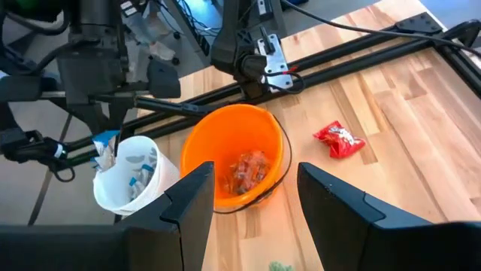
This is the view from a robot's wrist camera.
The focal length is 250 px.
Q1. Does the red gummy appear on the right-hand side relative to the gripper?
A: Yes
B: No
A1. A

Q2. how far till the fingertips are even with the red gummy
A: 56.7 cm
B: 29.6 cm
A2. B

